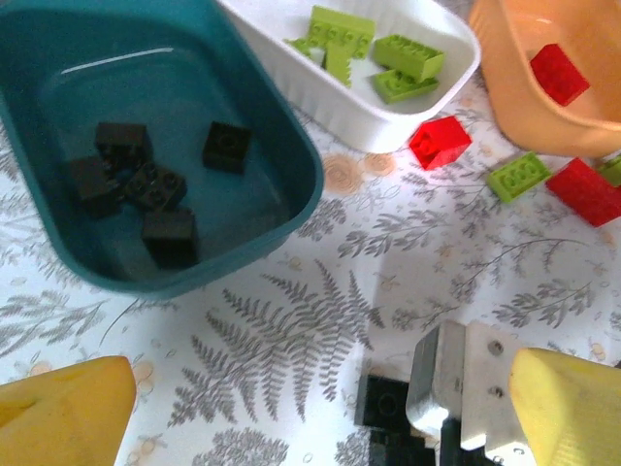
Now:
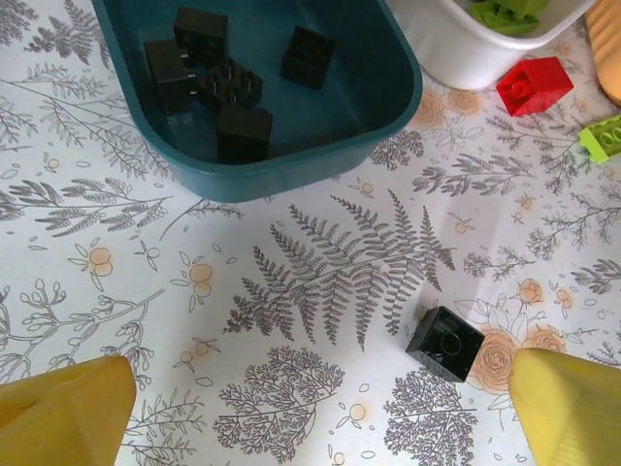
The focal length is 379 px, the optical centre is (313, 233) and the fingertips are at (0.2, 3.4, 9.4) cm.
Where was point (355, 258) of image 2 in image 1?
[289, 332]
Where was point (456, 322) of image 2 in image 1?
[385, 383]
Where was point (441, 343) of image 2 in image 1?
[378, 404]
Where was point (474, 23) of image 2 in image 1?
[371, 105]
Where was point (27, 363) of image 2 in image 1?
out of view
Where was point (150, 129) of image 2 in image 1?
[71, 258]
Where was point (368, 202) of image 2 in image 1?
[297, 275]
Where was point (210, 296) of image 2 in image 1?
[152, 392]
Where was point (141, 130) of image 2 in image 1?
[62, 260]
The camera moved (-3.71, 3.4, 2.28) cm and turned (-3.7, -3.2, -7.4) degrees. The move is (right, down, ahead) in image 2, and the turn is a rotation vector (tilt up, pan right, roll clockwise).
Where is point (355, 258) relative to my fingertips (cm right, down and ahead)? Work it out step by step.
Same point in image 1: (289, 332)
Lens distortion: small
Corrected for the turn = (289, 332) rotated by (3.7, 3.2, 7.4) degrees = (300, 304)
Shift in x = 300 - 355 = -55 px
Pixels from centre = 300 - 313 = -13 px
Depth = (focal length · move right - pixels from centre · move ahead) / shift = (379 · (-3.71) - (-13) · 2.28) / (-55) = (-1406.09 - (-29.64)) / (-55) = -1376.45 / (-55) = 25.0 cm
Right of the camera = (x - centre x) · depth / focal length = (355 - 313) · 25.0 / 379 = 2.8 cm
Down from the camera = (y - centre y) · depth / focal length = (258 - 233) · 25.0 / 379 = 1.6 cm
Offset = (right, down, depth) - fingertips = (2.8, 1.6, 25.0) - (0.2, 3.4, 9.4) = (2.6, -1.8, 15.6) cm
Between the fingers? no
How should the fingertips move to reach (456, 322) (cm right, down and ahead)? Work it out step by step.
Same point in image 1: (385, 383)
Lens distortion: small
Corrected for the turn = (385, 383) rotated by (3.7, 3.2, 7.4) degrees = (387, 366)
Shift in x = 387 - 456 = -69 px
Pixels from centre = 387 - 313 = 74 px
Depth = (focal length · move right - pixels from centre · move ahead) / shift = (379 · (-3.71) - 74 · 2.28) / (-69) = (-1406.09 - 168.72) / (-69) = -1574.81 / (-69) = 22.8 cm
Right of the camera = (x - centre x) · depth / focal length = (456 - 313) · 22.8 / 379 = 8.6 cm
Down from the camera = (y - centre y) · depth / focal length = (322 - 233) · 22.8 / 379 = 5.4 cm
Offset = (right, down, depth) - fingertips = (8.6, 5.4, 22.8) - (0.2, 3.4, 9.4) = (8.4, 2.0, 13.4) cm
Between the fingers? no
